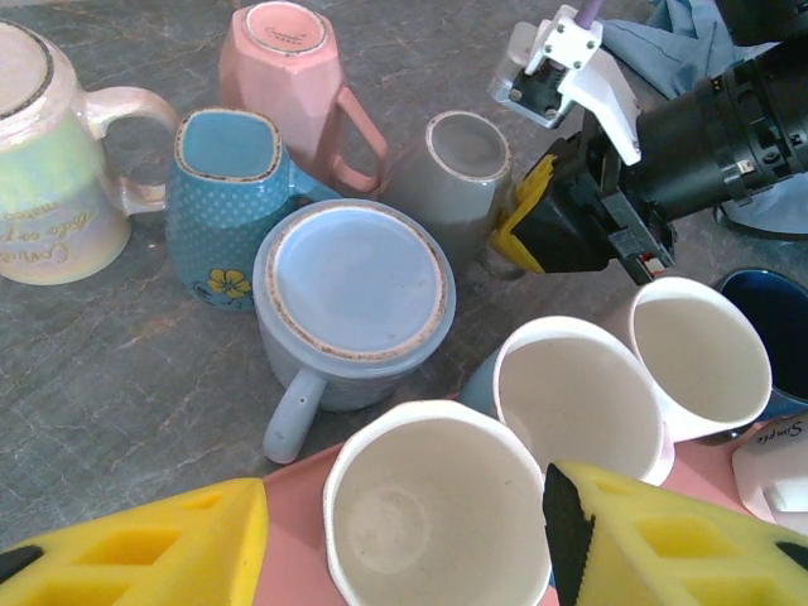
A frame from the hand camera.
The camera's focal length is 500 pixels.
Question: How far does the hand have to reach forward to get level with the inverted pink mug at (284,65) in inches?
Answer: 9.0 inches.

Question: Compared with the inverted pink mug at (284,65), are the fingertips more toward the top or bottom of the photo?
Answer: Bottom.

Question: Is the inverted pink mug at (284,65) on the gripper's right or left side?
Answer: Left.

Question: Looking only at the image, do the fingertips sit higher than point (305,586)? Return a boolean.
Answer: True.

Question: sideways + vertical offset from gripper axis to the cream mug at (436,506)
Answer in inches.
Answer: Right 0.7 inches, down 5.3 inches.

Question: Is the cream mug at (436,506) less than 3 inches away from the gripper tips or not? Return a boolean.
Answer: False

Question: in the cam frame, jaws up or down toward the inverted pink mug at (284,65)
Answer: Up.

